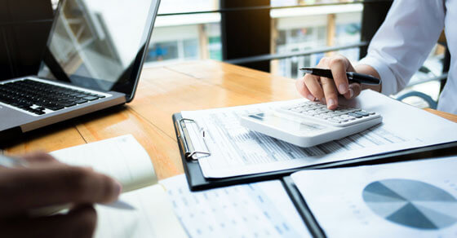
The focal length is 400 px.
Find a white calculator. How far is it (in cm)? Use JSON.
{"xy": [311, 122], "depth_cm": 54.2}
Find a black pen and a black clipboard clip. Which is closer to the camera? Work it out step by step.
Black pen: pixel (349, 75), depth ≈ 67.5 cm
Black clipboard clip: pixel (188, 139), depth ≈ 54.3 cm
Comparison: 54.3 < 67.5
Answer: black clipboard clip
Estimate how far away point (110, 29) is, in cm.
81.9
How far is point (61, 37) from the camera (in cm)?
91.2
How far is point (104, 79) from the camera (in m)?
0.783
